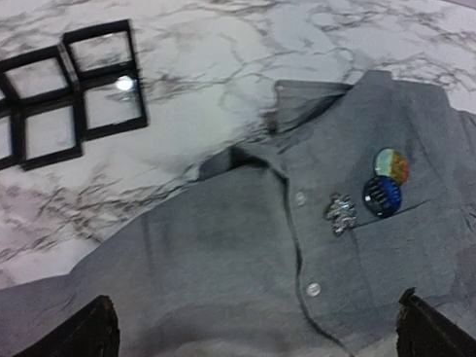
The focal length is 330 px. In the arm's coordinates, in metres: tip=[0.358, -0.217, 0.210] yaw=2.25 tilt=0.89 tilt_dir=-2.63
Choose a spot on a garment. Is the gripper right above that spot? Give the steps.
Garment: at (232, 283)
Where the gripper would land: (215, 304)
Offset right in the image ≈ 0.014 m
Offset up in the image ≈ 0.018 m
Image right, in the arm's axes = (cos(yaw), sin(yaw)) = (cos(2.25), sin(2.25)) = (-0.628, 0.778)
Image up, in the arm's axes = (-sin(yaw), cos(yaw)) = (-0.778, -0.628)
Move = offset right · image right + offset up · image up = 0.014 · (-0.628, 0.778) + 0.018 · (-0.778, -0.628) = (-0.023, 0.000) m
New position = tip + move = (0.358, -0.217) + (-0.023, 0.000) = (0.335, -0.217) m
Length of the move = √((-0.023)² + 0.000²) = 0.023 m
Lined up (within 0.02 m)? 0.023 ≥ 0.02, so no
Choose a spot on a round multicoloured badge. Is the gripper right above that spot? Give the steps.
Round multicoloured badge: at (390, 163)
Where the gripper would land: (215, 304)
Offset right in the image ≈ 0.182 m
Offset up in the image ≈ 0.140 m
Image right, in the arm's axes = (cos(yaw), sin(yaw)) = (cos(2.25), sin(2.25)) = (-0.628, 0.778)
Image up, in the arm's axes = (-sin(yaw), cos(yaw)) = (-0.778, -0.628)
Move = offset right · image right + offset up · image up = 0.182 · (-0.628, 0.778) + 0.140 · (-0.778, -0.628) = (-0.223, 0.054) m
New position = tip + move = (0.358, -0.217) + (-0.223, 0.054) = (0.135, -0.163) m
Length of the move = √((-0.223)² + 0.054²) = 0.229 m
Lined up (within 0.02 m)? 0.229 ≥ 0.02, so no
